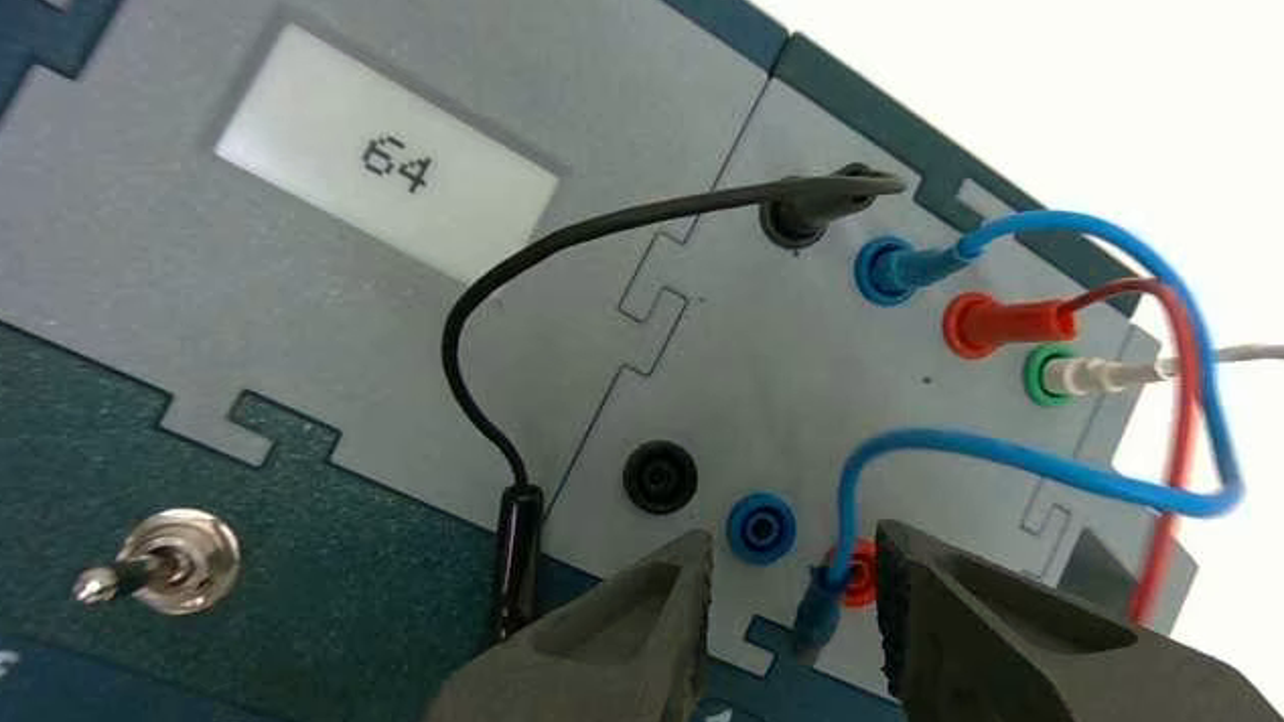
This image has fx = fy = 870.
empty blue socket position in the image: <761, 520>
